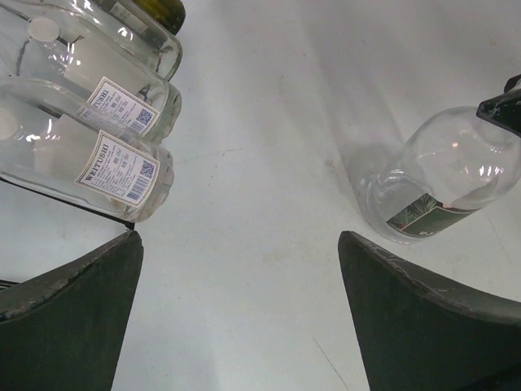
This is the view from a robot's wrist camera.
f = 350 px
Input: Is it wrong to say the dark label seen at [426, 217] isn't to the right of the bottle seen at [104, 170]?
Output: Yes.
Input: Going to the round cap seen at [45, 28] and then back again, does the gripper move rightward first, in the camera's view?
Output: No.
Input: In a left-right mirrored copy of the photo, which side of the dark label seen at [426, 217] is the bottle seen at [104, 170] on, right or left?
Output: Right.
